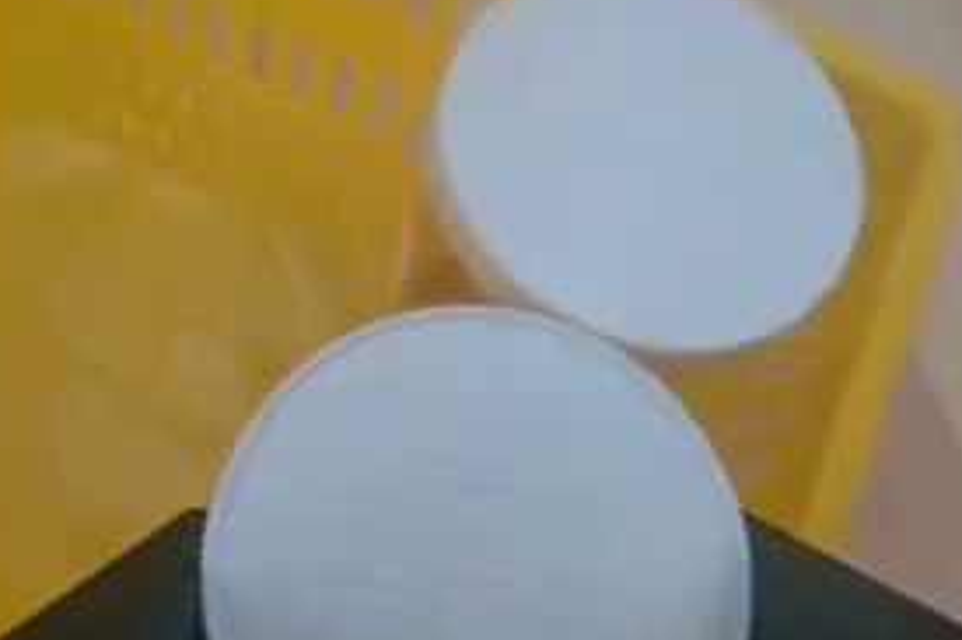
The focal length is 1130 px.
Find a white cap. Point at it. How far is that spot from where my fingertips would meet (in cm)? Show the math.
Where the fingertips would meet: at (450, 594), depth: about 10.9 cm
White cap: at (648, 148), depth: about 11.2 cm
Ahead = object depth - fingertip depth = 11.2 - 10.9 = 0.3 cm
Right of the fingertips: about 2.0 cm
Down from the fingertips: about -4.4 cm
Total distance = sqrt(ahead^2 + right^2 + down^2) = sqrt(0.3^2 + 2.0^2 + (-4.4)^2) = 4.8 cm
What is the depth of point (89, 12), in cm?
17.6
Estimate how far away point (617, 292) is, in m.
0.11
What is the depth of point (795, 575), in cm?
9.1
